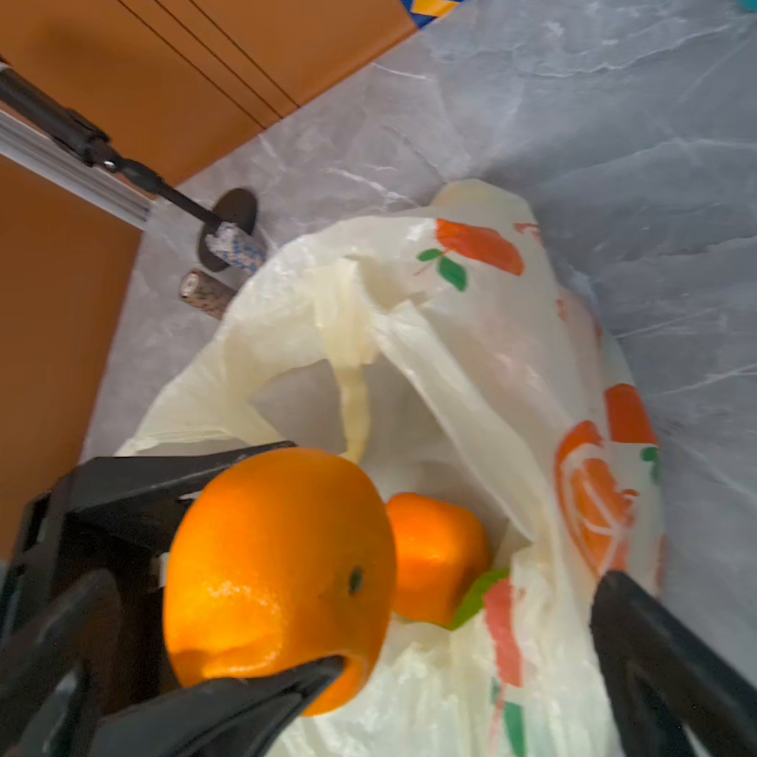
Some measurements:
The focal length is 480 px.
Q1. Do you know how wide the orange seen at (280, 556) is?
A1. Around 6.6cm across.

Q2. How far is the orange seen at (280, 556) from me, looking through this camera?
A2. Somewhere near 12.6cm.

